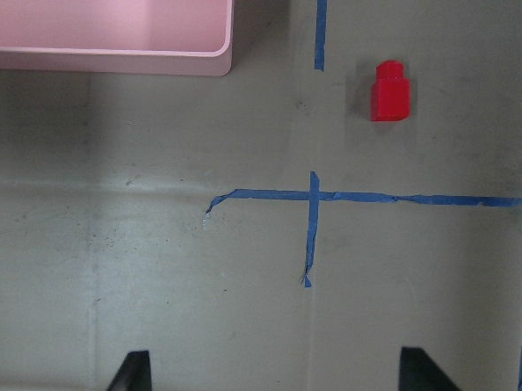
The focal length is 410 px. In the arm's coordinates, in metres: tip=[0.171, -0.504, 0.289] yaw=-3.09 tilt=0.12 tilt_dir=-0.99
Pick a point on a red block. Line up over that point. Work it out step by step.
Red block: pixel (390, 90)
Going straight down, the gripper lands at: (271, 261)
Gap right in the picture ~ 0.120 m
Gap up in the picture ~ 0.173 m
Picture right, in the arm's axes = (cos(yaw), sin(yaw)) = (cos(-3.09), sin(-3.09)) = (-0.999, -0.052)
Picture up, in the arm's axes = (-sin(yaw), cos(yaw)) = (0.052, -0.999)
Move = gap right * picture right + gap up * picture up = 0.120 * (-0.999, -0.052) + 0.173 * (0.052, -0.999) = (-0.111, -0.179) m
Target = tip + move = (0.171, -0.504) + (-0.111, -0.179) = (0.060, -0.683) m
Length of the move = sqrt((-0.111)**2 + (-0.179)**2) = 0.211 m
Already lined up (within 0.02 m)? 0.211 >= 0.02, so no
